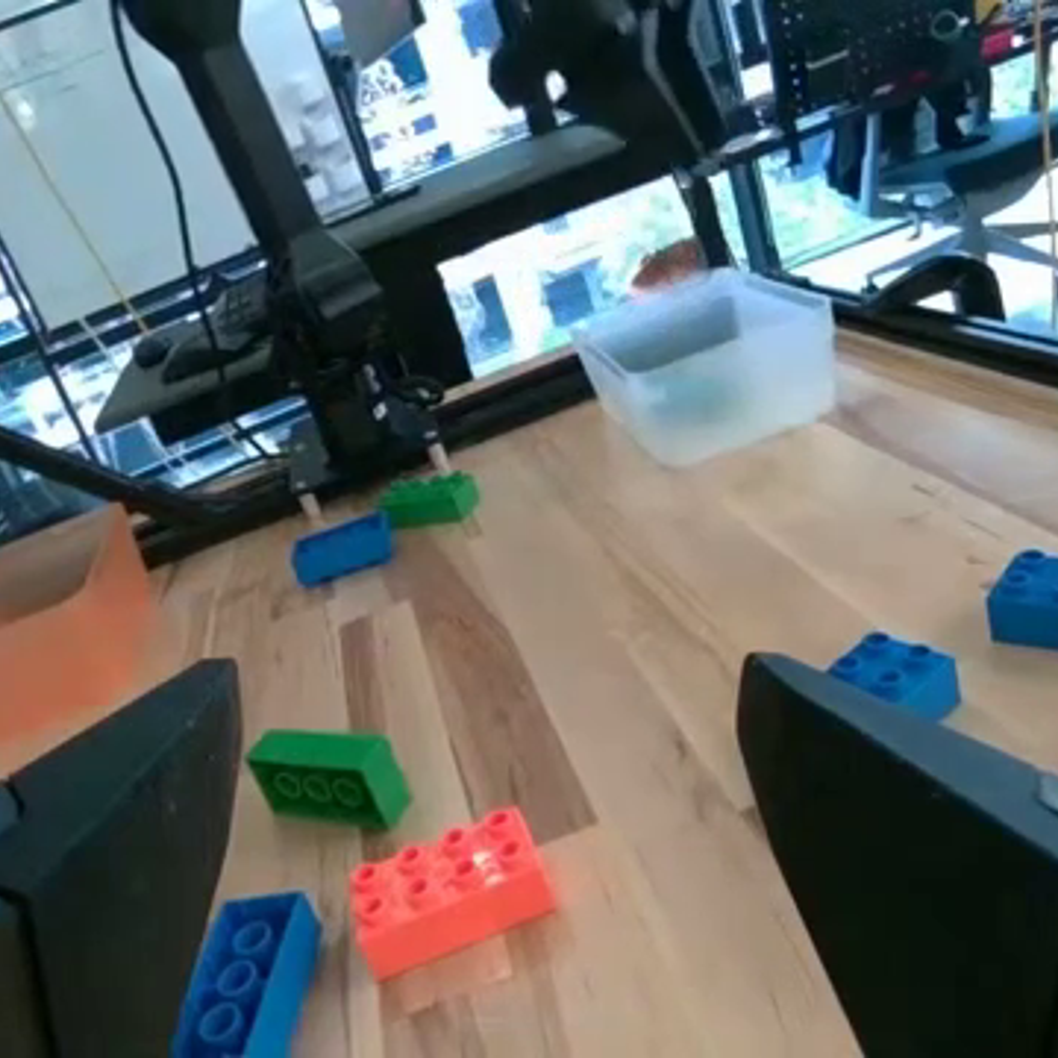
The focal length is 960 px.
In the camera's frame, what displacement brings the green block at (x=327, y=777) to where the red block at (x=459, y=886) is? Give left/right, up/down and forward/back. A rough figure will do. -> right 5 cm, then down 2 cm, then back 7 cm
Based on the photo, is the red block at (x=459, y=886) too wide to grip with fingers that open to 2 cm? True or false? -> true
